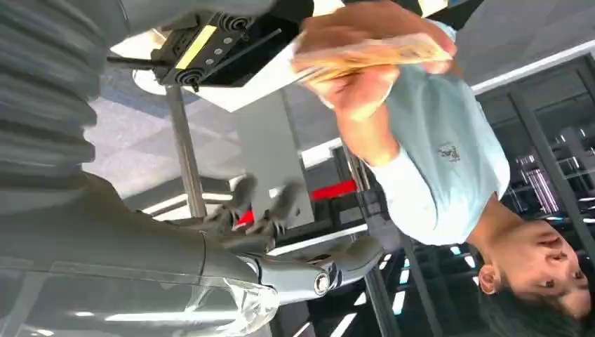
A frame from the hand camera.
Hey, which is nearer the camera, point (188, 172) or point (376, 295)? Reply in plain English.
Pretty sure it's point (188, 172).
Between point (310, 215) and point (334, 191), which is at greater depth? Reply in plain English.
My answer is point (334, 191).
How far away does point (259, 163) sit from the point where this was shot? Reply in plain English.
It's about 1.15 m away.
